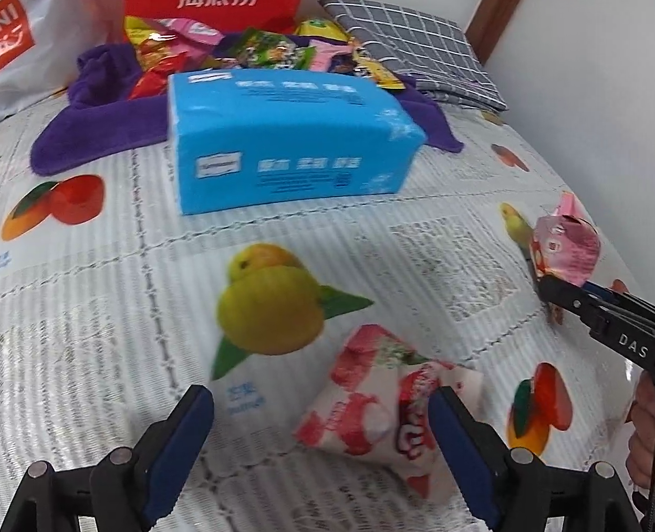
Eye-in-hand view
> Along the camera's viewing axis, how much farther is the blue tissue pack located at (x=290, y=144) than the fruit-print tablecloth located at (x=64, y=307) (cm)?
4.6 centimeters.
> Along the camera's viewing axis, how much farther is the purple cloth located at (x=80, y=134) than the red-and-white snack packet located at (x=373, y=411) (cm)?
4.9 centimeters.
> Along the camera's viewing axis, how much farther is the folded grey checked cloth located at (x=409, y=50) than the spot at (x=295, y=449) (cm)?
31.6 centimeters.
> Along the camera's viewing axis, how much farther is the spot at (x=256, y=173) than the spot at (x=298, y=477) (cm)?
6.3 centimeters.
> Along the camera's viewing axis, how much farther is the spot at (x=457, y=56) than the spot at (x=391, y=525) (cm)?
40.1 centimeters.
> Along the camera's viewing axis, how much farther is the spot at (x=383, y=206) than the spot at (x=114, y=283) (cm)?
8.4 centimeters.
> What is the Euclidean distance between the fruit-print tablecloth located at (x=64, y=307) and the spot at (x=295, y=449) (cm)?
13.0 centimeters.
